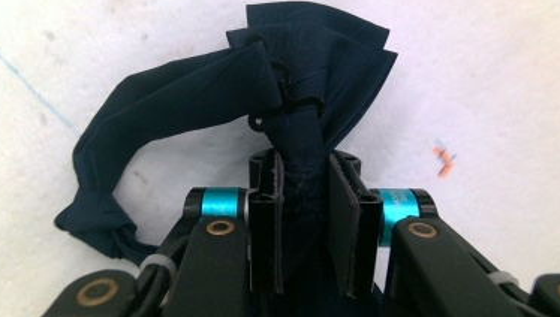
Checking the point at (48, 121) against the point at (351, 169), the farther from the camera turns out to be the point at (48, 121).
Comparing the point at (289, 228) with the point at (151, 214), the nearer to the camera is the point at (289, 228).
The distance separating the point at (363, 151) and the point at (351, 169) is roughly 41 mm.
The distance between the lens and the point at (27, 211) is 122 mm.
For the point at (409, 193) versus the point at (363, 151), the deeper object is the point at (363, 151).
In the real scene, the point at (27, 211) and the point at (151, 214) are separated by 49 mm, point to point.
